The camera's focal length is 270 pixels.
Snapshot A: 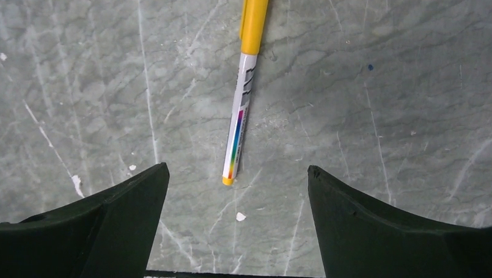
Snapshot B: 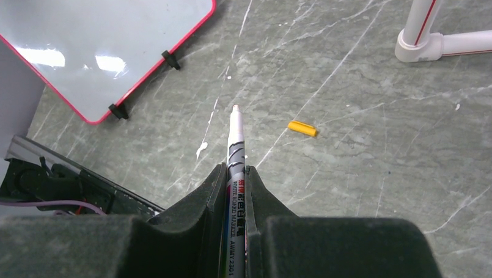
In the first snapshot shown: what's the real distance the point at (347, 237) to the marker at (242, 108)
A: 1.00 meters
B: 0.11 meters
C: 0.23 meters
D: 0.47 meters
B
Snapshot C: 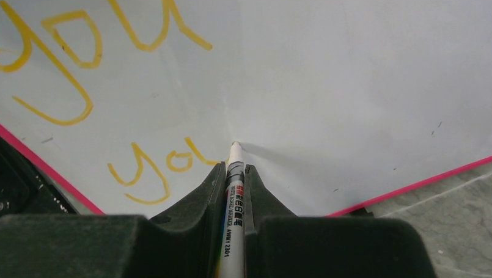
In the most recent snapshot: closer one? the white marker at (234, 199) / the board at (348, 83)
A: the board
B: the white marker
B
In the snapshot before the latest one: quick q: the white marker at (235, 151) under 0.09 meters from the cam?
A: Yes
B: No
B
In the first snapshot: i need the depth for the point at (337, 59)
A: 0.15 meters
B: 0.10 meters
A
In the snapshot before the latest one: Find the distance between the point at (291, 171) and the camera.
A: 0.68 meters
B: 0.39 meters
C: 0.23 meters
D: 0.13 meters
B
